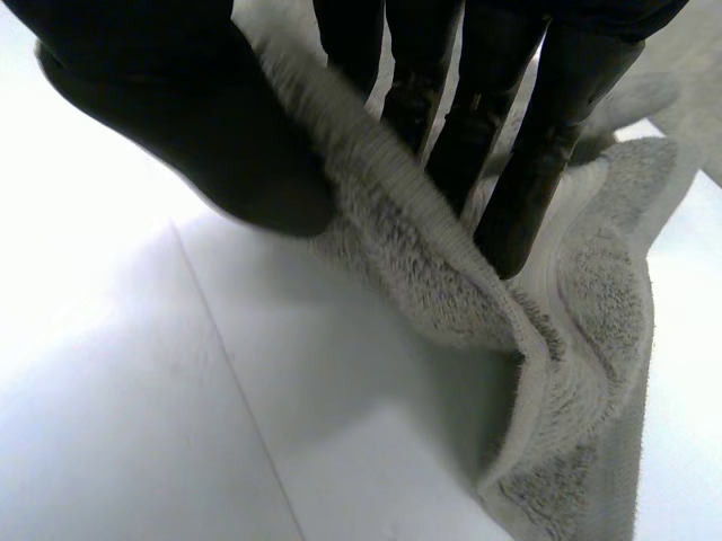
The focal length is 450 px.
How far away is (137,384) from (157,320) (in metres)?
0.02

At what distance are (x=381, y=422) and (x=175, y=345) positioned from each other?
0.215 ft

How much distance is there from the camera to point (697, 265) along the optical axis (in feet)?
1.01

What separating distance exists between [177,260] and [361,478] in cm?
8.8

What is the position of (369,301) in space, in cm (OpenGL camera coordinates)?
(0.4, -1.2, -15.7)

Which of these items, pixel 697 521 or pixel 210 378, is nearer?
pixel 210 378

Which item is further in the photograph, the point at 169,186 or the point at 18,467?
the point at 169,186

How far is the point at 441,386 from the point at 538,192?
0.232 ft

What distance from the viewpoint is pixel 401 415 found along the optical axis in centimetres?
13.8

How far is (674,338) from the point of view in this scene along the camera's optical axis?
0.771ft

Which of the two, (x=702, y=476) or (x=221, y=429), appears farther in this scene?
(x=702, y=476)

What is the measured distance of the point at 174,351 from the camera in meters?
0.13

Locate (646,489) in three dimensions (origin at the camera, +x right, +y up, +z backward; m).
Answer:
(0.109, -0.084, -0.166)

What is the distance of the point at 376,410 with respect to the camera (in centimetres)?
13.6

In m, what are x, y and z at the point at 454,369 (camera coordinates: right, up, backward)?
(0.034, -0.035, -0.154)

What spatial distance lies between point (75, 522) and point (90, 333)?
0.05 m

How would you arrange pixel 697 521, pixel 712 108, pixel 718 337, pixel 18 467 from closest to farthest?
pixel 18 467 → pixel 697 521 → pixel 718 337 → pixel 712 108

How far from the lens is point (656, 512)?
0.16m

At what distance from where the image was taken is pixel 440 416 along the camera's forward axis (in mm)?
143

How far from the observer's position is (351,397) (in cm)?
13.6

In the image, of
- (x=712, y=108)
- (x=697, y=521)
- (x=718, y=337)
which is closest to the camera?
(x=697, y=521)

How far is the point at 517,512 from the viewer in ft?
0.44

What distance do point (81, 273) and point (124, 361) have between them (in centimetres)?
3.3
